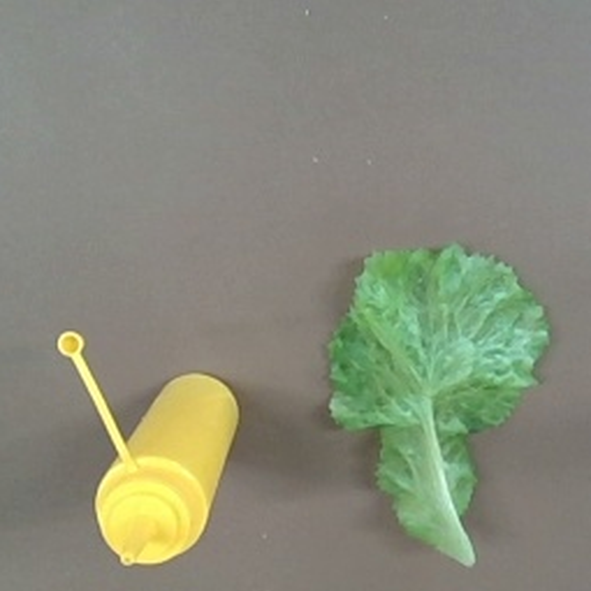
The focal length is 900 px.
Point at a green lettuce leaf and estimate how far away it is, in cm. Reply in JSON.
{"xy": [441, 339], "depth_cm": 48.3}
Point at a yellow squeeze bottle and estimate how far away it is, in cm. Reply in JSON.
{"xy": [154, 501], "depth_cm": 36.2}
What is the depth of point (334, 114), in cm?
47.0
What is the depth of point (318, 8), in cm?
45.6
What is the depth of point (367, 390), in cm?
49.7
